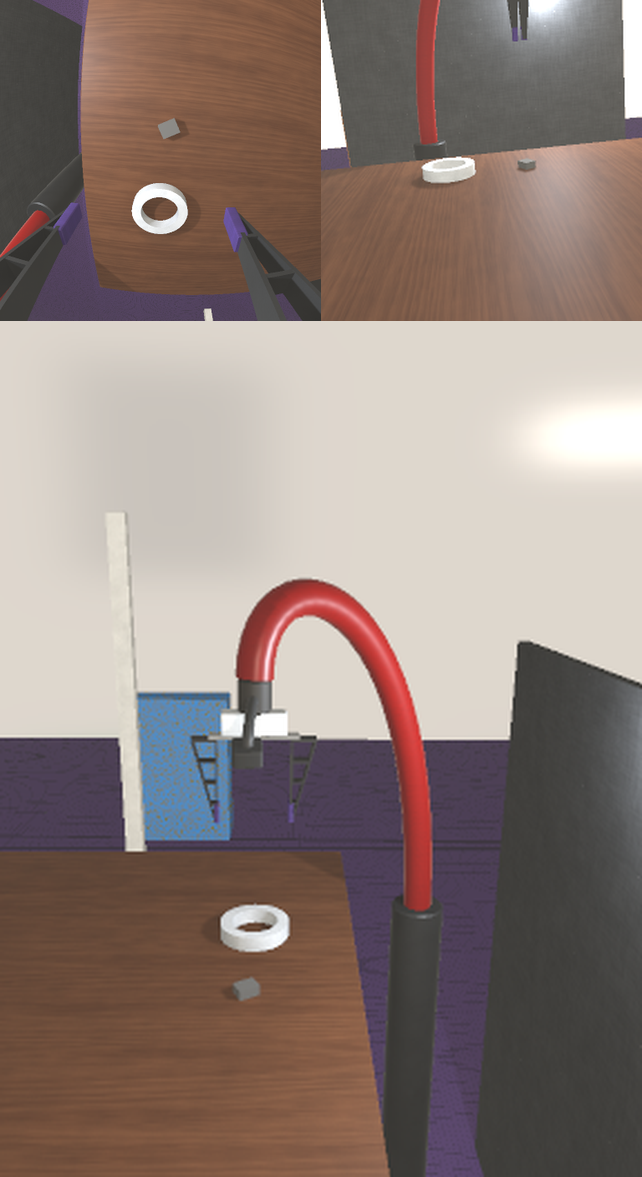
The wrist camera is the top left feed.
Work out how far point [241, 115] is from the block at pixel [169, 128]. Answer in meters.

0.135 metres.

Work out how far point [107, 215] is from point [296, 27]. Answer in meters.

0.556 metres.

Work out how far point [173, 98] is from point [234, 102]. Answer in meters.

0.110 metres.

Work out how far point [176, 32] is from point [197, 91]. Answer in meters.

0.110 metres.

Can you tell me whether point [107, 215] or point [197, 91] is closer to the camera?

Point [197, 91].

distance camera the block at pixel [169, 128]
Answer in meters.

0.359 metres.

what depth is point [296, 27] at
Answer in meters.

0.287 metres.

